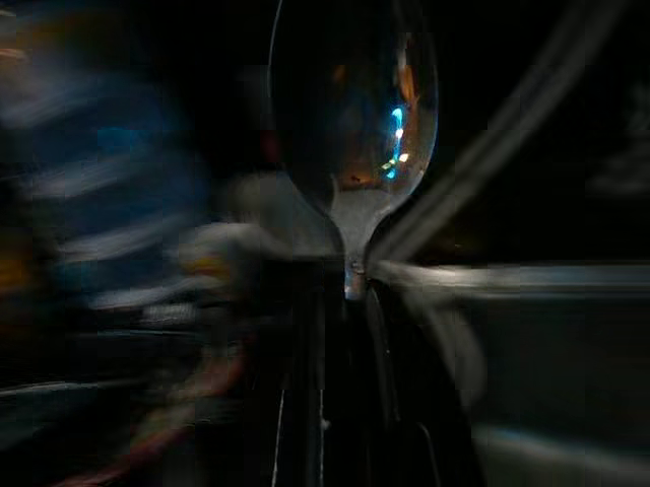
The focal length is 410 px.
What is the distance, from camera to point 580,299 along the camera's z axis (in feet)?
1.216

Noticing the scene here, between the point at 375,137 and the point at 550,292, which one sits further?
the point at 550,292

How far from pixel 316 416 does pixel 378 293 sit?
0.033m

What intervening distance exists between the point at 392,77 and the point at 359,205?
3.5cm

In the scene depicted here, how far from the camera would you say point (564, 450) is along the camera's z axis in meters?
0.416

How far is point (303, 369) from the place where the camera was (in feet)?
0.240

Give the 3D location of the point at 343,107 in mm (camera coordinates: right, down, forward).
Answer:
(4, -36, 115)

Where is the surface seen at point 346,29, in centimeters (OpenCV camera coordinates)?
(0.4, -5.5, 10.9)

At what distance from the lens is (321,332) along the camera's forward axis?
0.271 feet

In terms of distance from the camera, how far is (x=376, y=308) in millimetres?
87

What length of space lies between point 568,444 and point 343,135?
1.477 feet

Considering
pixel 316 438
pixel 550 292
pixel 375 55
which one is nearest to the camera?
pixel 316 438

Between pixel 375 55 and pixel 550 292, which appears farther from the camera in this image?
pixel 550 292

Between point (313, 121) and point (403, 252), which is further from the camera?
point (403, 252)

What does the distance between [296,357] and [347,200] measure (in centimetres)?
5.5

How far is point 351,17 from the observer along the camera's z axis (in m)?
0.108

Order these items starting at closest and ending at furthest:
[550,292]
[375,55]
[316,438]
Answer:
[316,438] < [375,55] < [550,292]

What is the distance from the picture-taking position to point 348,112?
0.375ft

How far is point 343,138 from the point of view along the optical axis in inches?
4.59

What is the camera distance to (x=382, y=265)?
439mm

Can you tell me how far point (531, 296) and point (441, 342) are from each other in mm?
97

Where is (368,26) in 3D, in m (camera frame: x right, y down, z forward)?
(0.010, -0.055, 0.108)

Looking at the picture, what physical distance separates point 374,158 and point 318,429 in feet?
0.246
